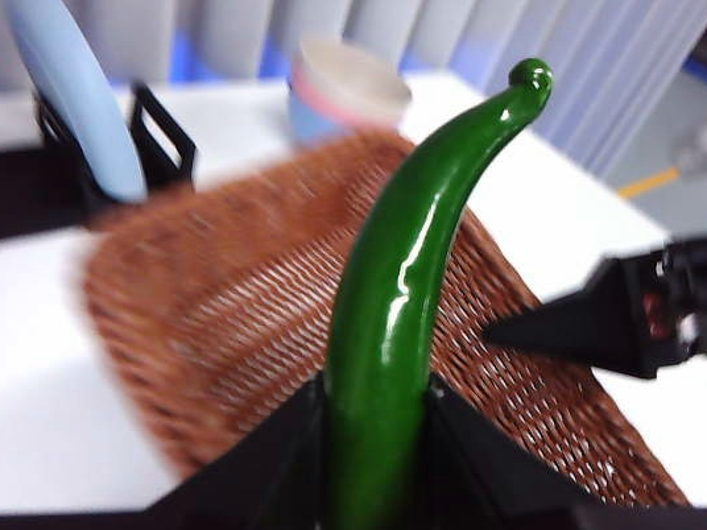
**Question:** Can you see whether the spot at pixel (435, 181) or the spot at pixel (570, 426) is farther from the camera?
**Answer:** The spot at pixel (570, 426).

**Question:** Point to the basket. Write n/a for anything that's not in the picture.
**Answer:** (248, 314)

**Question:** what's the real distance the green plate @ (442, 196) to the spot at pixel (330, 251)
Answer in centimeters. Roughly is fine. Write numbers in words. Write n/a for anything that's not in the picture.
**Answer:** n/a

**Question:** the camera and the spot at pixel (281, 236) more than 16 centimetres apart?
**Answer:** Yes.

